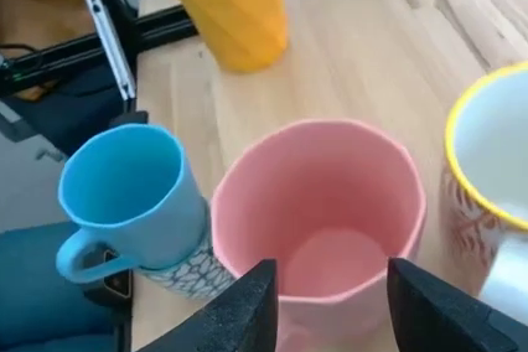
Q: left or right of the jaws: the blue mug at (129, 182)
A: left
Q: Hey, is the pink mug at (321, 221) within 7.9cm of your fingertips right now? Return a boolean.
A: false
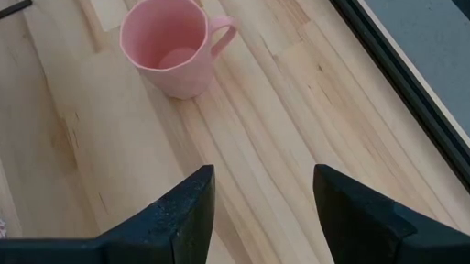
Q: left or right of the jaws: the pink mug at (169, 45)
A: left
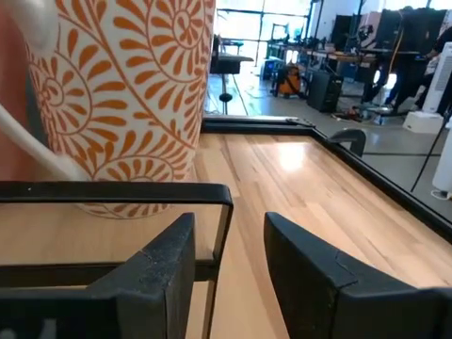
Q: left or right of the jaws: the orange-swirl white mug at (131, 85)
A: left
